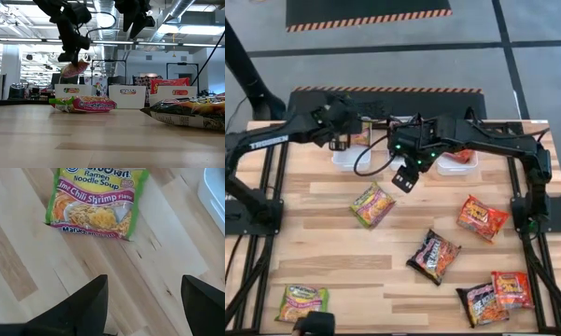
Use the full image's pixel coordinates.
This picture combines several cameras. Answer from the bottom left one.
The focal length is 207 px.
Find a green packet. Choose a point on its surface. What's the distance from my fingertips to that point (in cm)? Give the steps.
Where the fingertips would meet: pixel (145, 284), depth: about 10.9 cm
Green packet: pixel (92, 197), depth: about 29.9 cm
Forward = object depth - fingertip depth = 29.9 - 10.9 = 19.0 cm
Right of the fingertips: about -5.9 cm
Down from the fingertips: about -9.4 cm
Distance = sqrt(forward^2 + right^2 + down^2) = sqrt(19.0^2 + (-5.9)^2 + (-9.4)^2) = 22.0 cm
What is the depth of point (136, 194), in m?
0.315
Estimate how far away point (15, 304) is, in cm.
36.5
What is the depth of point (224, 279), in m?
0.319
